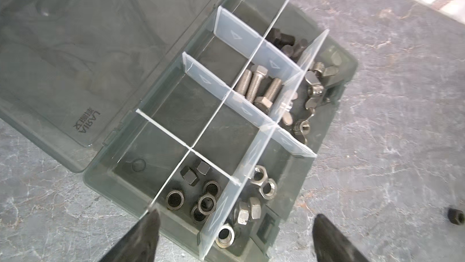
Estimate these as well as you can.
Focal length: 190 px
Operator: Before grasping the organizer box at pixel (97, 183), should you move the gripper right?
1. No
2. Yes
Robot: 1
Operator: would 3 cm of forward travel leave the gripper short of the organizer box at pixel (97, 183)
1. No
2. Yes
Robot: 2
